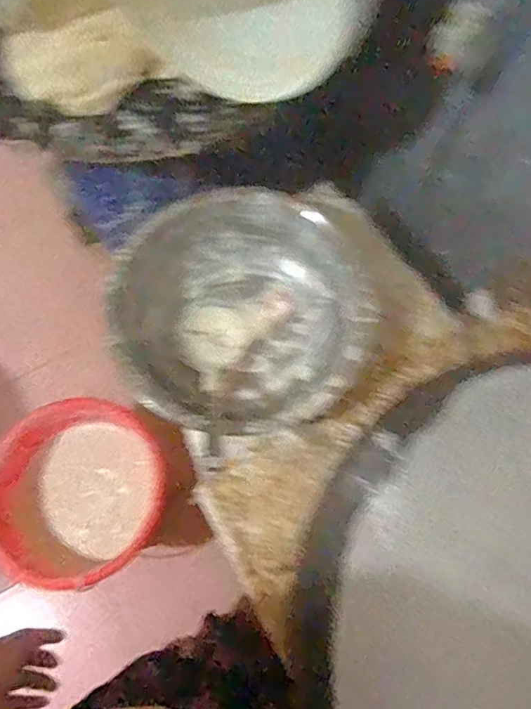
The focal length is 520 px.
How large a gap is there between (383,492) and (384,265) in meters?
0.50

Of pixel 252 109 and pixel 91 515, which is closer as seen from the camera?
pixel 252 109

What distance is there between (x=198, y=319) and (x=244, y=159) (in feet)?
0.90

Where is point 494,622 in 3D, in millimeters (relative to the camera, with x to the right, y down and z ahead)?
(237, 278, 555)

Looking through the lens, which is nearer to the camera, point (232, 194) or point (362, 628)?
point (362, 628)

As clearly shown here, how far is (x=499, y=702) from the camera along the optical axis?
52.8cm

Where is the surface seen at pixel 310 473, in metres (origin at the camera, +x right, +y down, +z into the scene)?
(0.069, 0.181, 0.803)

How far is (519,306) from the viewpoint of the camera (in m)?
0.87

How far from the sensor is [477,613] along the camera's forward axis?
0.56 meters

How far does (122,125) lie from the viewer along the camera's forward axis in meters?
0.76

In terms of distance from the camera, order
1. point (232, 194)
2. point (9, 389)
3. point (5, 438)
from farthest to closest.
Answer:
1. point (9, 389)
2. point (5, 438)
3. point (232, 194)

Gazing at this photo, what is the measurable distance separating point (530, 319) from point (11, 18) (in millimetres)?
955

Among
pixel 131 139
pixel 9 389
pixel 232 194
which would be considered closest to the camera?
pixel 131 139

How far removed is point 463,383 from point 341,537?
20.0cm

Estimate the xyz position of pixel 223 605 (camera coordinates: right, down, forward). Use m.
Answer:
(-0.104, 0.605, 1.269)

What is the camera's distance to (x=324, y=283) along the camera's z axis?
2.898ft

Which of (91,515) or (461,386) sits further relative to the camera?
(91,515)

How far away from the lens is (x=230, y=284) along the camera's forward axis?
2.986 ft

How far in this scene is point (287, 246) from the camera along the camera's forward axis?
89.3cm

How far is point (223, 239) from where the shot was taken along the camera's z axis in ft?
2.91

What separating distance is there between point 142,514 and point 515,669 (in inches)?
30.08

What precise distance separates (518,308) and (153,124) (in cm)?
65.6

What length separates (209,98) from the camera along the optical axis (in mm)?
775
